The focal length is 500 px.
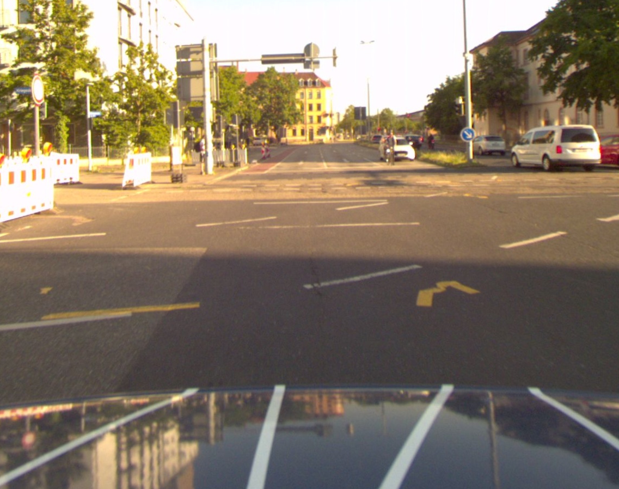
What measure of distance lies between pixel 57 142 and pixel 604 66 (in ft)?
125

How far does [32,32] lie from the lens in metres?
26.6

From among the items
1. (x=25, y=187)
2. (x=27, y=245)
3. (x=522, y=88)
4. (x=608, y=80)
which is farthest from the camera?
(x=522, y=88)

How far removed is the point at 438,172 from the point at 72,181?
14.2 metres

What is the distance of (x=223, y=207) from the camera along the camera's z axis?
11.4 metres

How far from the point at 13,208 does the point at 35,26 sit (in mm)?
26435

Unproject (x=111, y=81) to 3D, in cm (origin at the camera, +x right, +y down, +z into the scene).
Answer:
(-1327, -1070, 3078)

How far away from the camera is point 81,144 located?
33407 millimetres

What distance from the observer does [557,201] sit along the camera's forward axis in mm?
11569

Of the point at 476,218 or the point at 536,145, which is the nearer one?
the point at 476,218

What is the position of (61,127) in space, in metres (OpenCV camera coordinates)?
(-15.75, -7.26, 29.56)

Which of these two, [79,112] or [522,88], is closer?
[79,112]

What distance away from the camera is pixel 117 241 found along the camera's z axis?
7.87 m

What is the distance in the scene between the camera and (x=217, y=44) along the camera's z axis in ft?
69.1

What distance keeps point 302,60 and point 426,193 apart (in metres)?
10.8

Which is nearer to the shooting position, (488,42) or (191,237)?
(191,237)

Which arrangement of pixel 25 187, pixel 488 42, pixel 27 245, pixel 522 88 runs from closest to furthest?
1. pixel 27 245
2. pixel 25 187
3. pixel 522 88
4. pixel 488 42

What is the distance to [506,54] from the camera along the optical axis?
56.7 meters

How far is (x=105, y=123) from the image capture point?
3167 centimetres

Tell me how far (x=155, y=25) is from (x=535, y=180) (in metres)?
42.1

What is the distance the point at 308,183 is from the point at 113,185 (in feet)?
23.8

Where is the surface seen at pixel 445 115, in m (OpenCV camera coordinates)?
(21.24, -20.61, 77.67)

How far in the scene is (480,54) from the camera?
2284 inches
